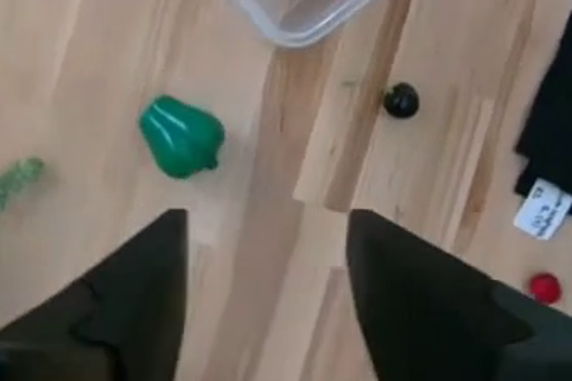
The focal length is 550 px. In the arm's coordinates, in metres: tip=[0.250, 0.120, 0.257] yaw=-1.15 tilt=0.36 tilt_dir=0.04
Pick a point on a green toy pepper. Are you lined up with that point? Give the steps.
Green toy pepper: pixel (181, 128)
Going straight down, the gripper lands at: (192, 166)
Gap right in the picture ~ -0.007 m
Gap up in the picture ~ 0.024 m
Picture right, in the arm's axes = (cos(yaw), sin(yaw)) = (cos(-1.15), sin(-1.15)) = (0.408, -0.913)
Picture up, in the arm's axes = (-sin(yaw), cos(yaw)) = (0.913, 0.408)
Move = gap right * picture right + gap up * picture up = -0.007 * (0.408, -0.913) + 0.024 * (0.913, 0.408) = (0.019, 0.016) m
New position = tip + move = (0.250, 0.120) + (0.019, 0.016) = (0.269, 0.136) m
Distance to move = sqrt(0.019**2 + 0.016**2) = 0.025 m
Lined up (within 0.02 m)? 0.025 >= 0.02, so no
